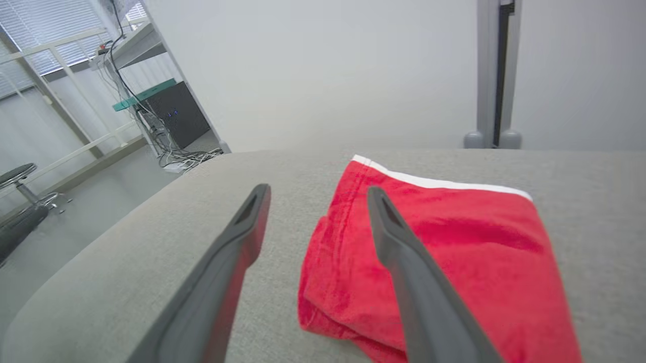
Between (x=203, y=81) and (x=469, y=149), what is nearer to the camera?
(x=469, y=149)

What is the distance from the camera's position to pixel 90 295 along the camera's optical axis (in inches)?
12.48

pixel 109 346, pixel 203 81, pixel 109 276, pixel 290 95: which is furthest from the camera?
pixel 203 81

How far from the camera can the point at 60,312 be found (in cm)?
31.4

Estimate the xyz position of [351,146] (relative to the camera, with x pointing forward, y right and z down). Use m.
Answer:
(0.774, 0.092, -0.099)

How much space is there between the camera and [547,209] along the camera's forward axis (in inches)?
8.42

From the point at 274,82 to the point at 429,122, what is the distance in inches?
18.72

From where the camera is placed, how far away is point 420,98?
0.58m

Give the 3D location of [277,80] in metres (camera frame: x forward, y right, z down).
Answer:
(0.767, -0.136, -0.303)

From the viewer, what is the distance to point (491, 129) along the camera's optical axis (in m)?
0.55

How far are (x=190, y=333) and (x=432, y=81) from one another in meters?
0.62

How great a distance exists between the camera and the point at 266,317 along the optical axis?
0.21m

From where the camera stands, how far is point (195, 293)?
61 millimetres

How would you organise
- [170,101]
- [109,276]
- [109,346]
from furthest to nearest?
[170,101], [109,276], [109,346]

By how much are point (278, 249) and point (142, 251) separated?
0.24 metres

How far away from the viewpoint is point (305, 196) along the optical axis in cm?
33.9

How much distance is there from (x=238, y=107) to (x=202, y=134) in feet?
5.26

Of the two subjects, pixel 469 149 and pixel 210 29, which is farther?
pixel 210 29

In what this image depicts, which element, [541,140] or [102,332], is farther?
[541,140]

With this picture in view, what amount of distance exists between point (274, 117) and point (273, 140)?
104 mm

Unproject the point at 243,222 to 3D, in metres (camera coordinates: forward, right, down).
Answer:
(0.086, -0.027, 0.015)

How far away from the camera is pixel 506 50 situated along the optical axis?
45.3 cm

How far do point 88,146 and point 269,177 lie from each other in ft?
10.27
